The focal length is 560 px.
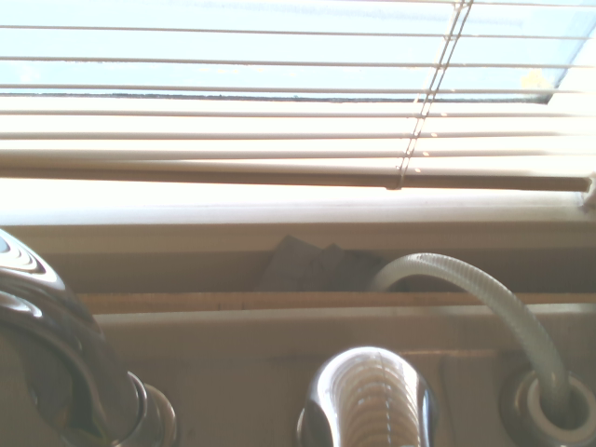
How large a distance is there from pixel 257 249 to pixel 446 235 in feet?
0.49

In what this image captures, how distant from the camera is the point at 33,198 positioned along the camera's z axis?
0.42m

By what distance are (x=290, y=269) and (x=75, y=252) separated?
0.16 meters

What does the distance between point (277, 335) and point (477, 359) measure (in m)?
0.10

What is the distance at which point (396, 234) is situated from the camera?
0.45 meters

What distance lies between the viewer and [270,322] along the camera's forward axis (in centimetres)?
29.2

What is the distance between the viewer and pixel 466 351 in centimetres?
29.5

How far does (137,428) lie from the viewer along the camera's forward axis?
214 mm

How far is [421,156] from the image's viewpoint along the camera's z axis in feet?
1.34

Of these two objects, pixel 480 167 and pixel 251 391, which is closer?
pixel 251 391

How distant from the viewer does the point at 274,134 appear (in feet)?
1.29

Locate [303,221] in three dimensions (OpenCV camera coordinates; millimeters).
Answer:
(3, 2, 437)

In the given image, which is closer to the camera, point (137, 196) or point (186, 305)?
point (186, 305)

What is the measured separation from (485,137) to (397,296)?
15.1 centimetres

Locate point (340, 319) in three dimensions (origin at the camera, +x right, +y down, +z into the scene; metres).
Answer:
(0.022, 0.054, 0.297)

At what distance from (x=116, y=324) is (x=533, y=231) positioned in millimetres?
328

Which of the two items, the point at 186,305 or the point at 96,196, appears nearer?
the point at 186,305

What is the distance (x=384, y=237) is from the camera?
45.0cm

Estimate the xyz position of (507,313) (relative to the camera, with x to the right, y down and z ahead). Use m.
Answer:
(0.098, 0.045, 0.267)

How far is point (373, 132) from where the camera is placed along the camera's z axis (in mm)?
401

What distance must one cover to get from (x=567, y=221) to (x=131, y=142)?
336mm
